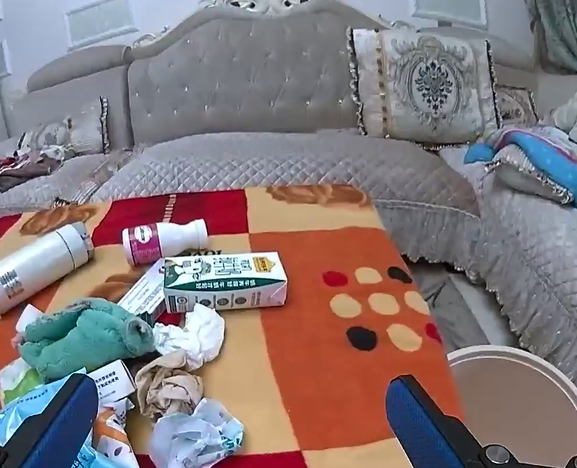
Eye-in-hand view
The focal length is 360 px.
Between the point at (186, 426) and the point at (295, 116), what's the distance, in centimetres? A rough figure will do.
Looks like 168 centimeters.
From the camera's point of view, is the point at (203, 35) or the point at (170, 285) farther away?
The point at (203, 35) is farther.
How far back from the lens is the point at (127, 57), in centimetres? A rough figure will do.
Depth: 169 centimeters.
which of the point at (186, 426) and the point at (263, 281) does the camera see from farther away
The point at (263, 281) is further away.
